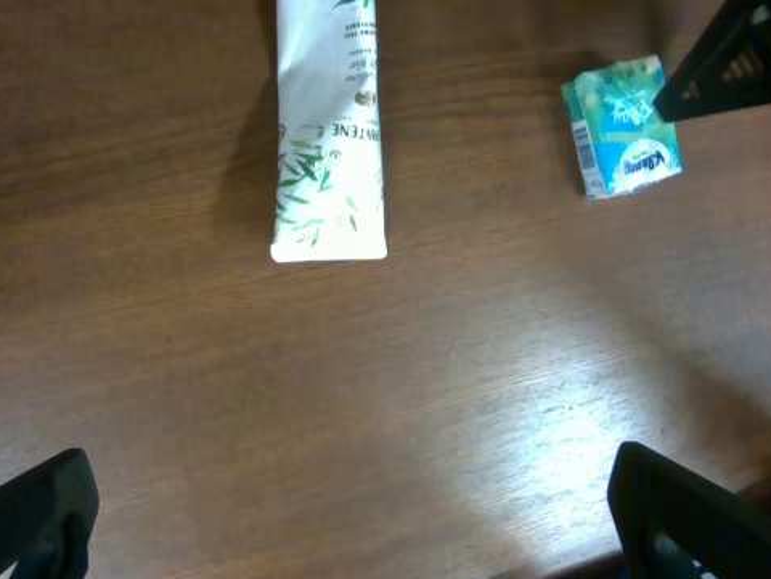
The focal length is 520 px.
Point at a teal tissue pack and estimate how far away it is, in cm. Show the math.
Pixel: (628, 147)
Edge pixels: (609, 67), (639, 190)
Apparent size = √((639 − 609)² + (190 − 67)²) = 127 px
Physical size ≈ 7.6 cm
Distance from the camera = focal length × physical size ÷ apparent size = 520 × 7.6 ÷ 127 = 31.1 cm
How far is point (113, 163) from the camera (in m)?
0.278
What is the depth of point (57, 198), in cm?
27.3
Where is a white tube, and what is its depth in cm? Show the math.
Pixel: (331, 161)
Edge pixels: (280, 131), (379, 131)
Apparent size = 379 − 280 = 99 px
Physical size ≈ 5.3 cm
Distance from the camera = focal length × physical size ÷ apparent size = 520 × 5.3 ÷ 99 = 27.8 cm
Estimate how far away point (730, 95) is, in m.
0.258
